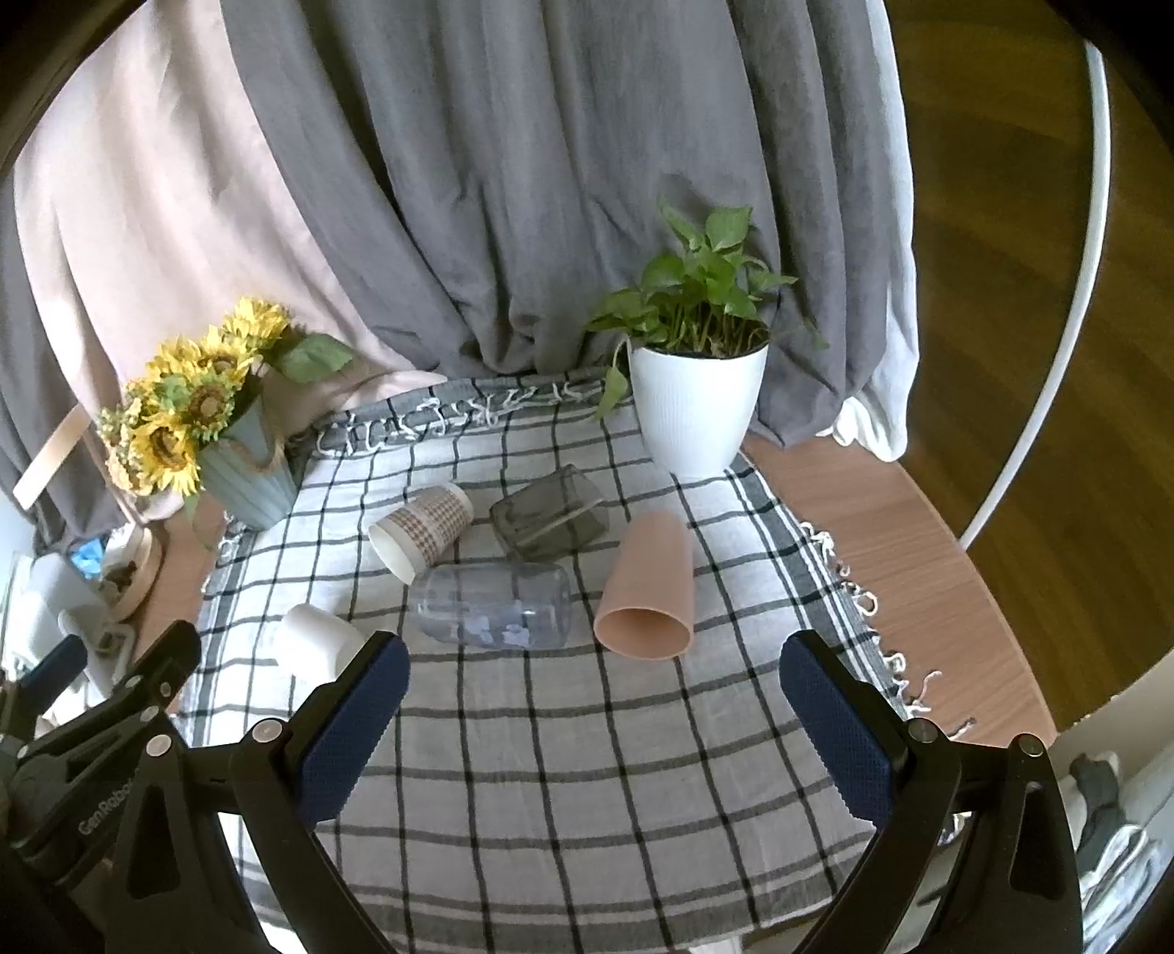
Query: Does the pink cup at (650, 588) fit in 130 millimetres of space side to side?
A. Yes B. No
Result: A
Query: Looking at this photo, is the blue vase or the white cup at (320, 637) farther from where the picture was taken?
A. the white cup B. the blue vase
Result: B
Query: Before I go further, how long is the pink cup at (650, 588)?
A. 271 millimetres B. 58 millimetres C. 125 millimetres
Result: C
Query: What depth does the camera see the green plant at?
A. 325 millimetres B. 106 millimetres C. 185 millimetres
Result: A
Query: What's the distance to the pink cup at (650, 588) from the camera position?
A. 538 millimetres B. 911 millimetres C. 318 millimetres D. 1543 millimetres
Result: C
